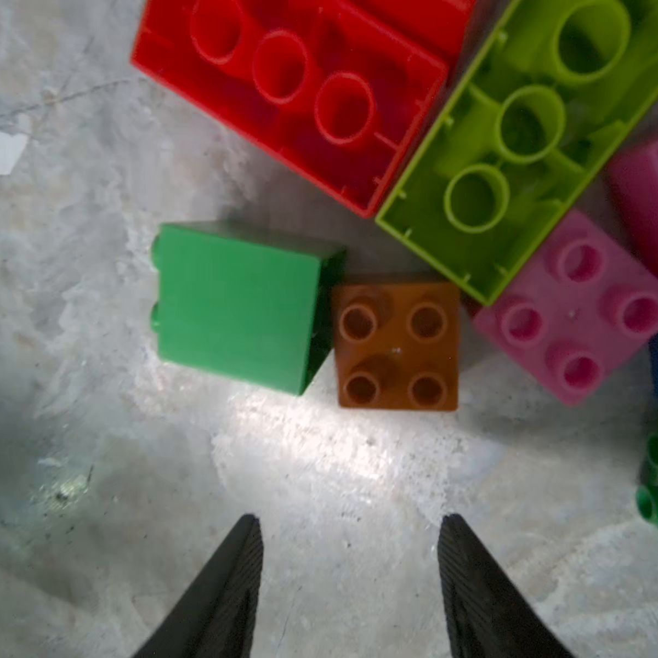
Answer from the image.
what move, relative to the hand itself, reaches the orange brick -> 1.3 cm right, 4.2 cm up, 1.9 cm forward
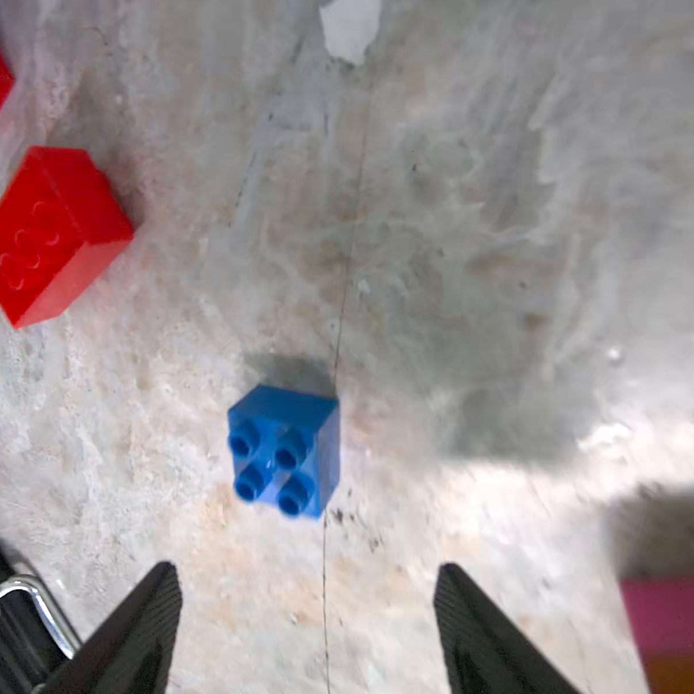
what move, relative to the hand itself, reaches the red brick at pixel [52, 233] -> 8.4 cm left, 6.3 cm up, 7.0 cm forward
